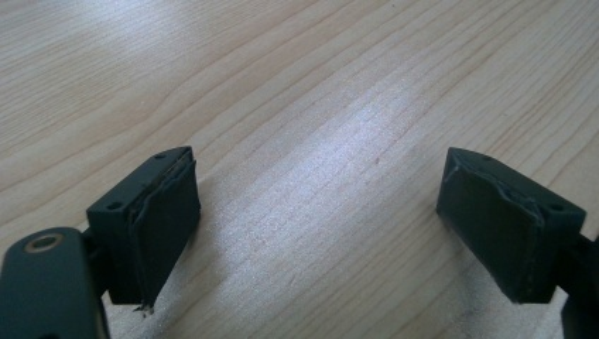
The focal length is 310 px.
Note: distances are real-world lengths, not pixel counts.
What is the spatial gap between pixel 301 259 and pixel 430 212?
0.047 meters

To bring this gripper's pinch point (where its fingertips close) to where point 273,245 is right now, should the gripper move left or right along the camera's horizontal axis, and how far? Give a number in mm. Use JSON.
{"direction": "left", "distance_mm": 18}

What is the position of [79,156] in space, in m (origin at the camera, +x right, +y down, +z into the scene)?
(-0.081, -0.005, 0.112)

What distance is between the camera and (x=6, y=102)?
12.1cm

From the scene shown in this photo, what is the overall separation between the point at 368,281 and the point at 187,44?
0.122 metres

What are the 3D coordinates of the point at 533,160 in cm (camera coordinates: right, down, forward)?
(8.9, -0.4, 11.6)

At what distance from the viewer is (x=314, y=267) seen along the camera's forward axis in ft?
0.322

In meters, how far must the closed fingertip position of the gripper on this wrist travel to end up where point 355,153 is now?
0.014

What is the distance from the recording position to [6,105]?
0.394ft

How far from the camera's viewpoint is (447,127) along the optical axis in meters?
0.121

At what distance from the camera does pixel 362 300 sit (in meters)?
0.095

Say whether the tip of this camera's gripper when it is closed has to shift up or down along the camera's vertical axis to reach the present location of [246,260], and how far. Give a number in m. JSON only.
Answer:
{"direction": "down", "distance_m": 0.027}

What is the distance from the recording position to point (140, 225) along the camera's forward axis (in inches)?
2.51

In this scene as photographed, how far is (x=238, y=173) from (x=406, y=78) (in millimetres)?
81

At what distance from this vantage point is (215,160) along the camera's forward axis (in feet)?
0.369

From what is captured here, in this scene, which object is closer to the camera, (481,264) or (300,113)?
(481,264)

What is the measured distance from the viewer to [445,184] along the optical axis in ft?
0.281

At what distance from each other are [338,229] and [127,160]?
80 mm

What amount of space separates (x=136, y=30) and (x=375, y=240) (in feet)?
0.447

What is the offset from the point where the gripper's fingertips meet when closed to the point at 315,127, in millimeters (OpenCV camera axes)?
(-4, -18, 7)

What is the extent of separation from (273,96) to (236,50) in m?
0.030

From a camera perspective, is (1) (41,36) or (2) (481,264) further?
(1) (41,36)

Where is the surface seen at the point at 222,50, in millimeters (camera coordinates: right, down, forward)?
(-34, -52, 134)

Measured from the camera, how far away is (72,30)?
0.137 m
